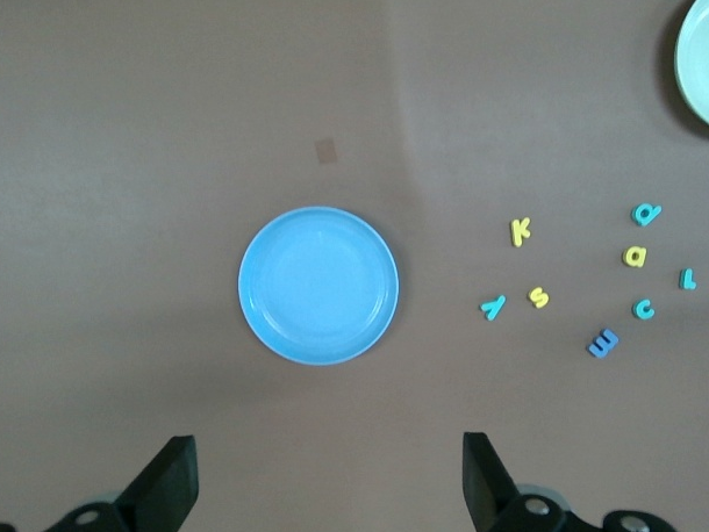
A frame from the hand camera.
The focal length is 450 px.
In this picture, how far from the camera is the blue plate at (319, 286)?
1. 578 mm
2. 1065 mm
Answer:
1. 578 mm
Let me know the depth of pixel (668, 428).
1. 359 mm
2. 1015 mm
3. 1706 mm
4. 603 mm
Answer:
4. 603 mm
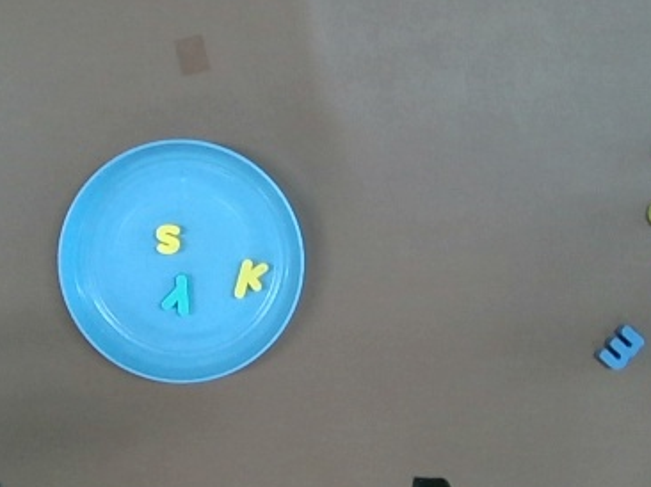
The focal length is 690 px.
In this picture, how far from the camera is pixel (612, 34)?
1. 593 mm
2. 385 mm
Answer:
1. 593 mm
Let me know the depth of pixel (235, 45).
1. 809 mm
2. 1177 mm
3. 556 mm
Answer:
3. 556 mm
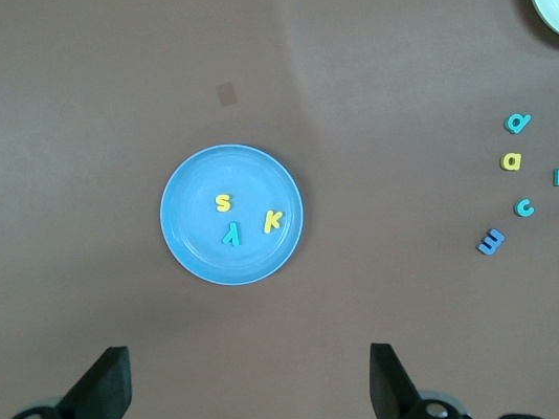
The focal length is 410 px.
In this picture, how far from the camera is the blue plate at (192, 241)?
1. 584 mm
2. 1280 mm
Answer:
1. 584 mm
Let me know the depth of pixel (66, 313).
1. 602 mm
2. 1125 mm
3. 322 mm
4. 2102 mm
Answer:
1. 602 mm
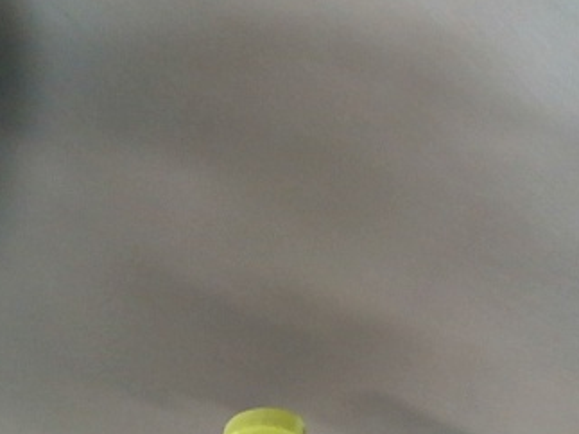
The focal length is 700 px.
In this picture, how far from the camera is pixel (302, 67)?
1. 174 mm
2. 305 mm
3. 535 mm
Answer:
1. 174 mm
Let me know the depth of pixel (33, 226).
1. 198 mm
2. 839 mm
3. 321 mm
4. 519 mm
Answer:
1. 198 mm
